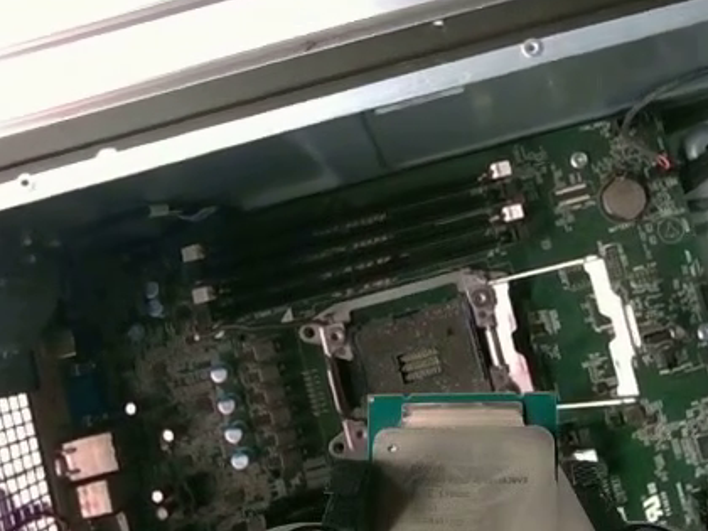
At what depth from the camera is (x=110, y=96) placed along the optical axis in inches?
14.40

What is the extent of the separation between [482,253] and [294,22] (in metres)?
0.160

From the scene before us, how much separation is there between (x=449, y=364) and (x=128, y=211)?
0.507 feet

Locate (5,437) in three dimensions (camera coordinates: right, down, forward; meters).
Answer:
(-0.137, 0.068, 0.283)

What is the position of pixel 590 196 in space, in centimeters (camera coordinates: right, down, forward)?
(11.3, -3.3, 30.9)

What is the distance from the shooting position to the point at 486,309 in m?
0.308

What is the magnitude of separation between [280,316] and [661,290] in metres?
0.181

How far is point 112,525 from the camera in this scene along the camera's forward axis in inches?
12.52

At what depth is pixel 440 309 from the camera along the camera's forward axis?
1.028 feet

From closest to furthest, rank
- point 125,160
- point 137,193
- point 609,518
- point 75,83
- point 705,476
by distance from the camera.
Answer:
1. point 609,518
2. point 125,160
3. point 137,193
4. point 705,476
5. point 75,83

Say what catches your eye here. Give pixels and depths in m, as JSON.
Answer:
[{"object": "cpu cover", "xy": [609, 312], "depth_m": 0.306}]

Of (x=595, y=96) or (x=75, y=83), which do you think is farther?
(x=75, y=83)

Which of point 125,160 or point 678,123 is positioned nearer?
point 125,160

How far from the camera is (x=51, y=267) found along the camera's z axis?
290 millimetres

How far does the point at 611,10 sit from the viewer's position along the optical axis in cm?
16.6

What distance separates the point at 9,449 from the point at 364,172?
0.607 feet

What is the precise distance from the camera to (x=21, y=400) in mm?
297

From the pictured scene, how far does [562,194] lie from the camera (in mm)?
311
